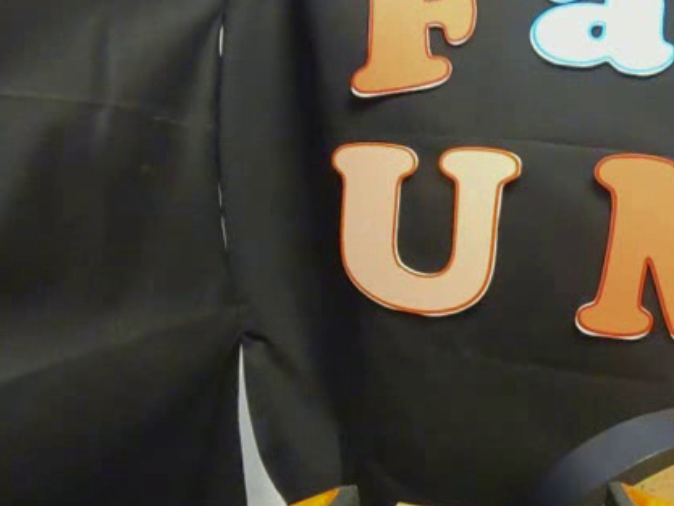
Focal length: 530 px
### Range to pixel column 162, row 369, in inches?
31.7

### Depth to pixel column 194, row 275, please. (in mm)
908

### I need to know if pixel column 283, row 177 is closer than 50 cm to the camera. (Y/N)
N

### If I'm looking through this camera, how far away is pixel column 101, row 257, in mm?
724

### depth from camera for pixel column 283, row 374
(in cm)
98.2

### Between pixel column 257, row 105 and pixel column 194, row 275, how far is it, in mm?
378

